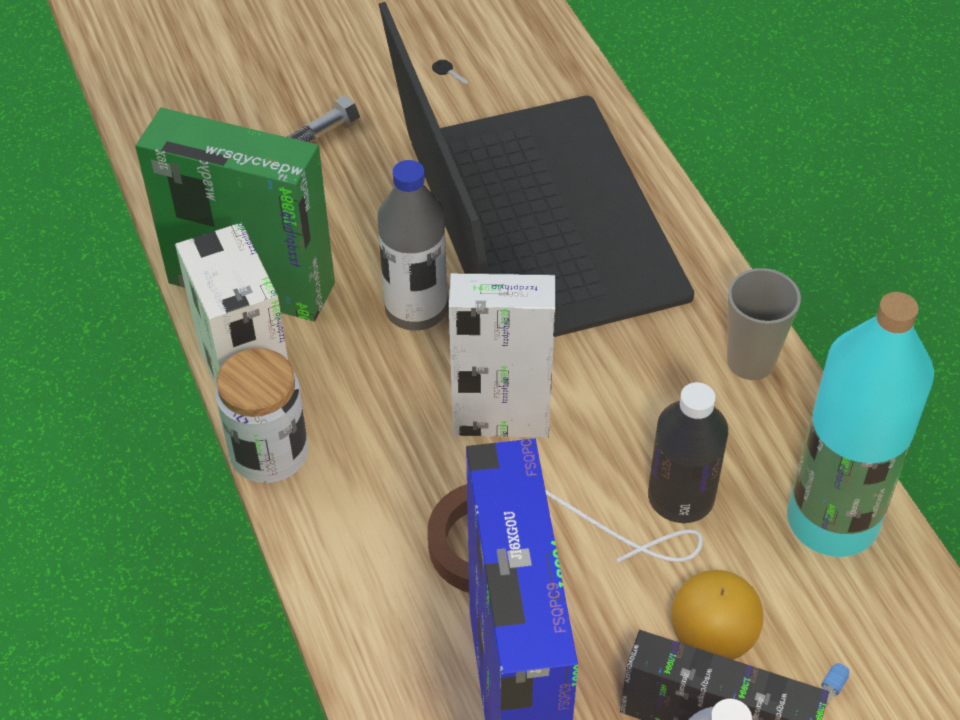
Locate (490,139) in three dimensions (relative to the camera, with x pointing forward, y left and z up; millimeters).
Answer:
(1822, -12, 250)

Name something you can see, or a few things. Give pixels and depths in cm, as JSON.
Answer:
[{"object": "laptop", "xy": [544, 203], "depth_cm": 176.1}]

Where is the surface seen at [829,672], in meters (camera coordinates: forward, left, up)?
(1.414, -0.307, -0.275)

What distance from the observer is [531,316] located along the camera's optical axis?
1.44 meters

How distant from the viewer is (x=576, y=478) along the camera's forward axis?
1554 millimetres

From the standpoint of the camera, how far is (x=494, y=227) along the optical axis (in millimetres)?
1739

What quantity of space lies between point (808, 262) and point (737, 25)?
0.65 metres

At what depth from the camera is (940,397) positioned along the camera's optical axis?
2.71m

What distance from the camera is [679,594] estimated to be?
1.41 metres

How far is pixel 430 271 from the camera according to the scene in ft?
5.26

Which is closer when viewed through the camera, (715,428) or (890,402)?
(890,402)

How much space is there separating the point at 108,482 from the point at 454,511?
4.103 feet

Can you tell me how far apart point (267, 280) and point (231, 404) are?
12.2 centimetres

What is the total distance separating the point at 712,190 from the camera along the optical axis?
9.875 feet

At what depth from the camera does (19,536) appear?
100.50 inches

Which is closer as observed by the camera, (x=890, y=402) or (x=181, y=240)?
(x=890, y=402)

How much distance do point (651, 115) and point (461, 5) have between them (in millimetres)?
1204

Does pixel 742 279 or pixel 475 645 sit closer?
pixel 475 645
